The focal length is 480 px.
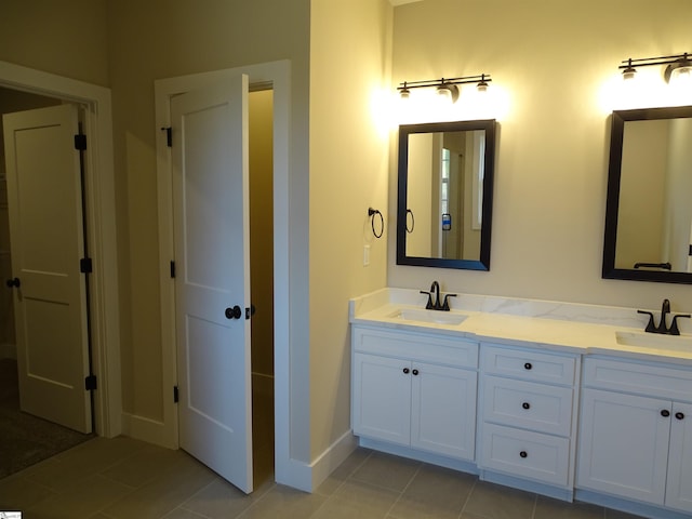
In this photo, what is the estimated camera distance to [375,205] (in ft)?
9.98

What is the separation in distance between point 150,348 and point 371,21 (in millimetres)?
2380

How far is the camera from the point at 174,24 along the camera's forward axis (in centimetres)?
265

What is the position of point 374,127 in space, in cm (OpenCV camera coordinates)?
(18, -82, 296)

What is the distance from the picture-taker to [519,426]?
2.44m

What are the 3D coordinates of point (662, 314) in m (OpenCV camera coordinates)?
(1.65, 0.28, 2.49)

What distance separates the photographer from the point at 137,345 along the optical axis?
295 cm

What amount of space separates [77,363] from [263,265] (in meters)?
1.42

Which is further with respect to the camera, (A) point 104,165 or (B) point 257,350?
(B) point 257,350

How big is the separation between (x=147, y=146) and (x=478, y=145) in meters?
1.96

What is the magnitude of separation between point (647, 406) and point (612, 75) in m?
1.72

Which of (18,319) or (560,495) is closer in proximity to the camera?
(560,495)

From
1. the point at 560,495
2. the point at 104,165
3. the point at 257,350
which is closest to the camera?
the point at 560,495

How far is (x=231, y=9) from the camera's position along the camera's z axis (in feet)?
8.09

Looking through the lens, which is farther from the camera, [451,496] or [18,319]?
[18,319]

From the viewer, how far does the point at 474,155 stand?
293 cm

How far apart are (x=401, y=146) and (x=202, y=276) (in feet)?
4.97

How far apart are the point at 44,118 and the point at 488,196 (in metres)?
2.78

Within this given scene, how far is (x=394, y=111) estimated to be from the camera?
3.14 metres

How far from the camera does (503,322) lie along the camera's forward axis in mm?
2734

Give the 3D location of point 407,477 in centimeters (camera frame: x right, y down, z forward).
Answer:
(34, 120, 263)

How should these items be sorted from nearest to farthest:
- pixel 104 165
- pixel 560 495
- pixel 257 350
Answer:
1. pixel 560 495
2. pixel 104 165
3. pixel 257 350

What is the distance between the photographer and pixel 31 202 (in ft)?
10.3
